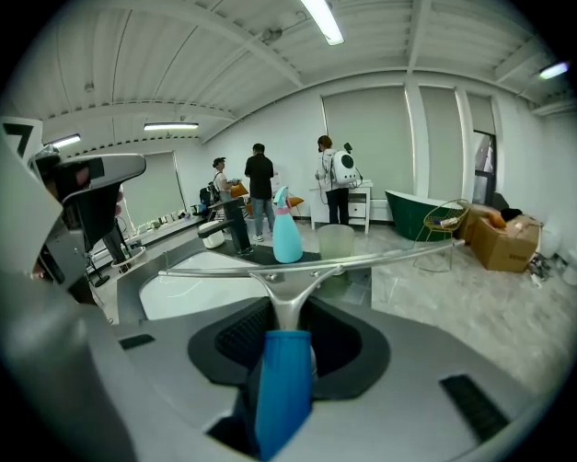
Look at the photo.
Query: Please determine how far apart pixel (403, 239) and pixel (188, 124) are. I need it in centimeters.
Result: They're about 444.6 cm apart.
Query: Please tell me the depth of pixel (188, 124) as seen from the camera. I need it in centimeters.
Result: It's about 208.0 cm away.
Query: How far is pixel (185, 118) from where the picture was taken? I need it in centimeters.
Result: The camera is 222.8 cm from pixel (185, 118).
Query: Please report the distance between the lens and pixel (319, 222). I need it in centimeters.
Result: It's roughly 239.4 cm from the lens.
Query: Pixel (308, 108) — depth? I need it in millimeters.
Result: Approximately 2130 mm.
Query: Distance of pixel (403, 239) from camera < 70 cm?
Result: no
